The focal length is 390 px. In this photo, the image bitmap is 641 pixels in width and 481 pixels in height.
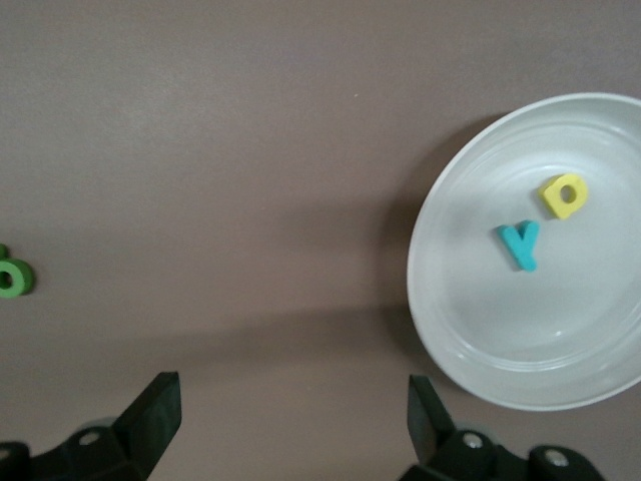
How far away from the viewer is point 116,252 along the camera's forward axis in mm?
244

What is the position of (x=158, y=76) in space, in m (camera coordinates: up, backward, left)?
(0.096, -0.224, 0.096)

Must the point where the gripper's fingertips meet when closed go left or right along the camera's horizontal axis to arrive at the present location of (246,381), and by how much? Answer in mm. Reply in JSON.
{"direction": "left", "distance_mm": 42}

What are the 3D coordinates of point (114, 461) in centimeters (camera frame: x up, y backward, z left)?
(-5.5, -9.7, 5.3)

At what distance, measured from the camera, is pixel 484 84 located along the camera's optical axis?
233mm

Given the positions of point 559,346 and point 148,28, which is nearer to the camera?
point 148,28

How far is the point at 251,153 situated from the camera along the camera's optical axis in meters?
0.236

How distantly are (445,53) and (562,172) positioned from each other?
10.4 cm

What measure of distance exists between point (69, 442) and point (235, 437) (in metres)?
0.194

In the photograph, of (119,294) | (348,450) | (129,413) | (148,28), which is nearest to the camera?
(129,413)

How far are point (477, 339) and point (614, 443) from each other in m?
0.148

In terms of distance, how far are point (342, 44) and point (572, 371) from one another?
26.3 cm

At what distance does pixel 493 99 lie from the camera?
235mm

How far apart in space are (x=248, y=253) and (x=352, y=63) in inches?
5.16

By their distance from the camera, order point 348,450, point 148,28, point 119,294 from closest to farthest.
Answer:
point 148,28 → point 119,294 → point 348,450

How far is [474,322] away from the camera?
0.851 ft

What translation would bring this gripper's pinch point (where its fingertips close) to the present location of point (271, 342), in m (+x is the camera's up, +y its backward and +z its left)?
(-0.008, -0.098, 0.024)

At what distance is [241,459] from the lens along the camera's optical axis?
0.281 meters

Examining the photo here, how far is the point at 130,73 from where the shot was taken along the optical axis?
22.3cm

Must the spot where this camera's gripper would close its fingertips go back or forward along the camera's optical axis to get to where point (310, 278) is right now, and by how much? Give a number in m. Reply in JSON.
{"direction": "forward", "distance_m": 0.090}

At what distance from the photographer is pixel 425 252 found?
0.237 meters

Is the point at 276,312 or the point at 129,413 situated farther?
the point at 276,312

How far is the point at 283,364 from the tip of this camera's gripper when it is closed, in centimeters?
10.6

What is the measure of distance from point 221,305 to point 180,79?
14.1cm

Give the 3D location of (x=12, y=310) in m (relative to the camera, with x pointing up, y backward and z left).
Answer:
(-0.044, -0.249, 0.202)

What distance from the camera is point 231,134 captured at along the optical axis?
9.17 inches
